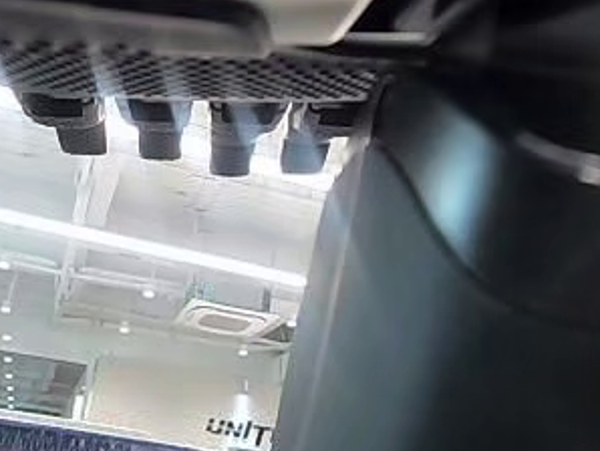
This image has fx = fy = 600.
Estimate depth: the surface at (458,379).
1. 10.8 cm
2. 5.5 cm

2

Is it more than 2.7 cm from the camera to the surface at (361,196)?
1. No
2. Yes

2

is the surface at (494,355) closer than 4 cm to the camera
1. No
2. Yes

1

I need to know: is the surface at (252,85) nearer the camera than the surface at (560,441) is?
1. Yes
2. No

2

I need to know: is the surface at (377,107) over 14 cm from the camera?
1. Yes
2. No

2

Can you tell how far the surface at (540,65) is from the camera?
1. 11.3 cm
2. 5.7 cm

2

